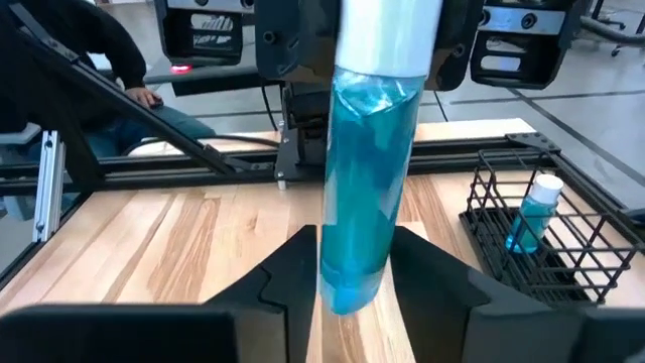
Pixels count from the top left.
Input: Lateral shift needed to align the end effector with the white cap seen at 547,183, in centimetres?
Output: Something like 20.5cm to the right.
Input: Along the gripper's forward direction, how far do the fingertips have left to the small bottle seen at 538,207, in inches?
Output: Looks like 7.5in.
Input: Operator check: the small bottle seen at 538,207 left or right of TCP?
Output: That's right.
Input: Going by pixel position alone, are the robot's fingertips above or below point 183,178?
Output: In the 2D image, the robot's fingertips are below point 183,178.
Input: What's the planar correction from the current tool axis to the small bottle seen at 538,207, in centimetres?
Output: You'd move 19.9cm to the right and 7.8cm down.
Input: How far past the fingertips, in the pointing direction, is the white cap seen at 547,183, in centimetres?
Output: Approximately 19.5cm.
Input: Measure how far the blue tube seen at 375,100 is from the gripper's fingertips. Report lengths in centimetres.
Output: Close to 5.3cm.
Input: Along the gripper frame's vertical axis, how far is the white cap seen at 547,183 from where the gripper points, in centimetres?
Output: Move the gripper 5.4cm down.
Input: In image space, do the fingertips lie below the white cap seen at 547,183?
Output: Yes.
